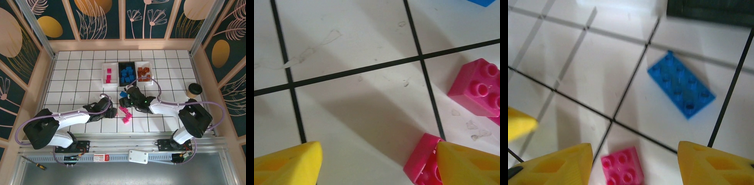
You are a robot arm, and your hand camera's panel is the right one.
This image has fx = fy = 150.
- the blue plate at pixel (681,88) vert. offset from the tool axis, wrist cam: 1.4 centimetres up
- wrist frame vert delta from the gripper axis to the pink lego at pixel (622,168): 5.1 centimetres down
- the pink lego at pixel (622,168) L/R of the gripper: Left
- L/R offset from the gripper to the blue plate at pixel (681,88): 4.4 centimetres right
